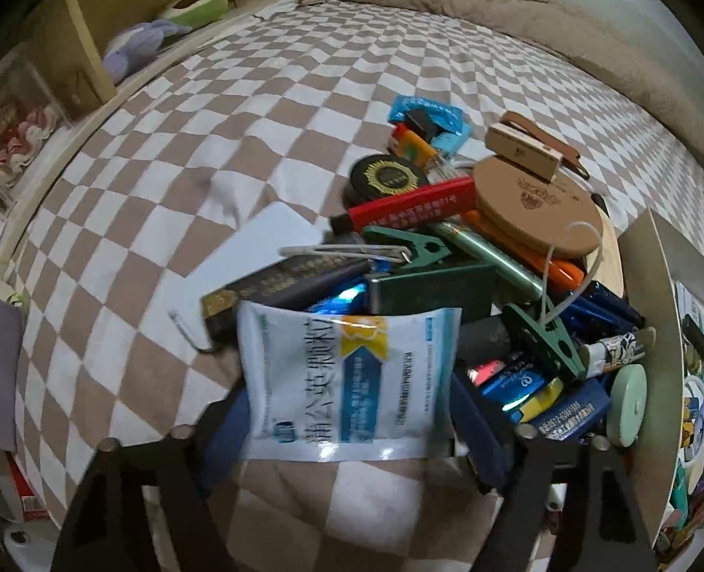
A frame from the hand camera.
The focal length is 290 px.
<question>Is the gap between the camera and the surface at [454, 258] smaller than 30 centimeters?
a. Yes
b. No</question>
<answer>a</answer>
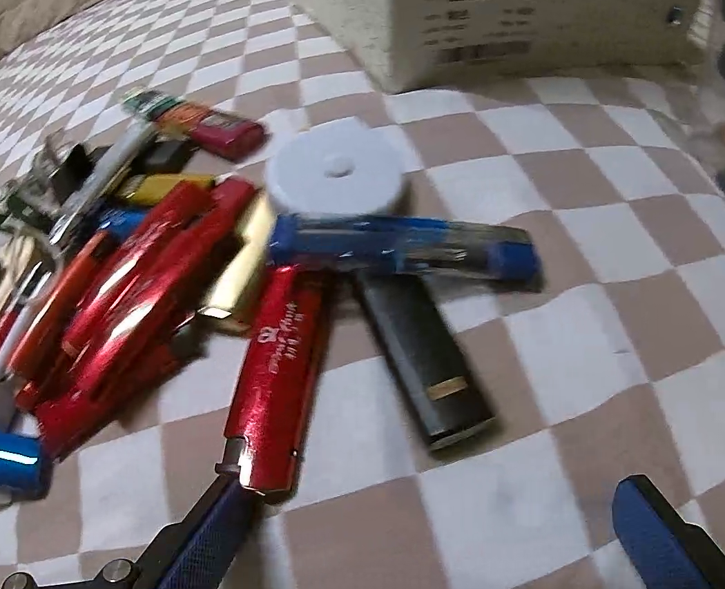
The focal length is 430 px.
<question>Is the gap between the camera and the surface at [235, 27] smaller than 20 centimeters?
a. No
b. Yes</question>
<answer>a</answer>
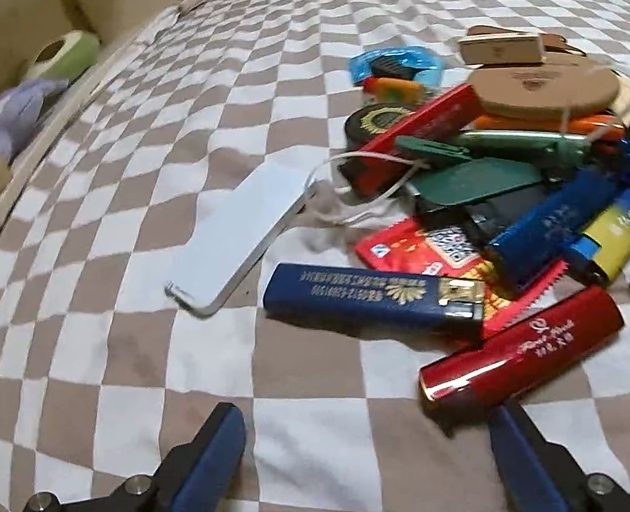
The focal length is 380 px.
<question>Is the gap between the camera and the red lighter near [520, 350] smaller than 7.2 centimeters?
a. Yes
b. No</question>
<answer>b</answer>
